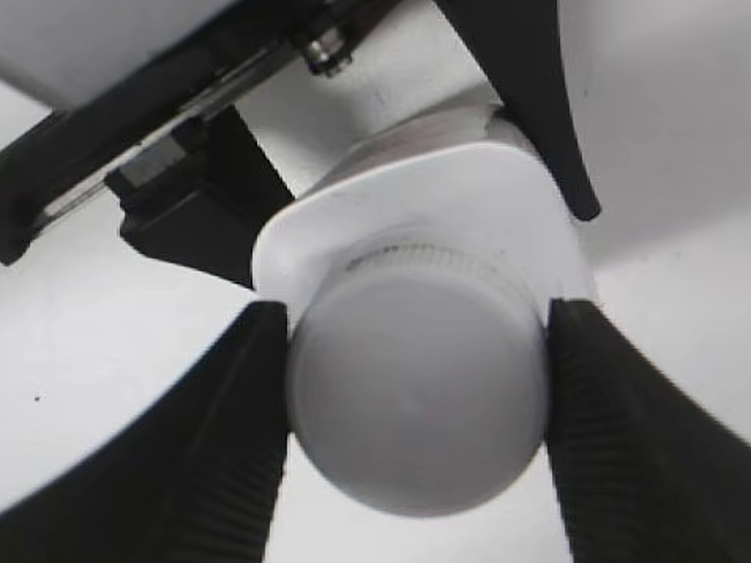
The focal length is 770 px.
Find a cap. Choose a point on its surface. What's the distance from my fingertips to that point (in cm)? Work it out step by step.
Where the fingertips would meet: pixel (420, 360), depth ~ 12.1 cm
Cap: pixel (417, 402), depth ~ 9.8 cm
Forward = object depth - fingertip depth = 9.8 - 12.1 = -2.3 cm
Right of the fingertips ~ 0.0 cm
Down from the fingertips ~ 0.0 cm
Total distance = sqrt(forward**2 + right**2 + down**2) = sqrt((-2.3)**2 + 0.0**2 + 0.0**2) = 2.3 cm
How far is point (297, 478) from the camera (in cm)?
24.4
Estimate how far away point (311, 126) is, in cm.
22.2
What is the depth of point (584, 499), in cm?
10.0
